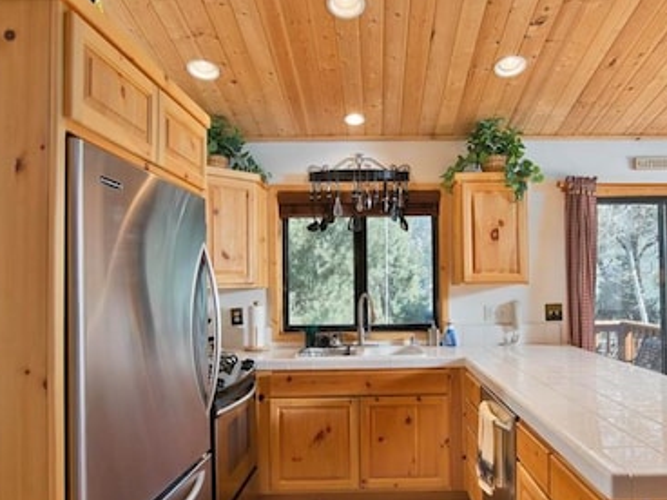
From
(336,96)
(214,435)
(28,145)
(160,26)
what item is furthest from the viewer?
(336,96)

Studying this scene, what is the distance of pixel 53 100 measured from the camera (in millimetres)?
1249

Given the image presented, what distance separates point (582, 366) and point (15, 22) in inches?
103

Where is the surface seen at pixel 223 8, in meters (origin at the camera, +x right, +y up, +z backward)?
(-0.51, 1.17, -2.55)

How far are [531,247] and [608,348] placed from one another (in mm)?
994

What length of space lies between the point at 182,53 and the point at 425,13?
4.38 ft

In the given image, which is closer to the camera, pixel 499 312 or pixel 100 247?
pixel 100 247

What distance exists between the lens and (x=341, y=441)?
121 inches

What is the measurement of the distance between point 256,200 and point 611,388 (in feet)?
8.12

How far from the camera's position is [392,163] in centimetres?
375

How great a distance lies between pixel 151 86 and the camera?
5.72 ft

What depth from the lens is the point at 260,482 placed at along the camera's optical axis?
3056 millimetres

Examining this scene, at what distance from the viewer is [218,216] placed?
3344 millimetres

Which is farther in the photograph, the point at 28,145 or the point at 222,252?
the point at 222,252

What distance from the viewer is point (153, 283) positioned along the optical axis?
1603mm

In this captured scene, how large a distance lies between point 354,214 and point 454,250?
2.57 ft

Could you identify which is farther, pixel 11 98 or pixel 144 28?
pixel 144 28

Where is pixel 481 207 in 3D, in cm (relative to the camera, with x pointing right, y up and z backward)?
(102, 29, -336)

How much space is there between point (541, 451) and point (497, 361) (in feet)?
3.89

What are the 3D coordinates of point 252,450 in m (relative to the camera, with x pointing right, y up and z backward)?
(-0.45, -1.17, -2.94)

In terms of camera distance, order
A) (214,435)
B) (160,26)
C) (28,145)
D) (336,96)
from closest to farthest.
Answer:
(28,145), (214,435), (160,26), (336,96)

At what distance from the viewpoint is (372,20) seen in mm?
2600

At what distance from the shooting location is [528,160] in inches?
137
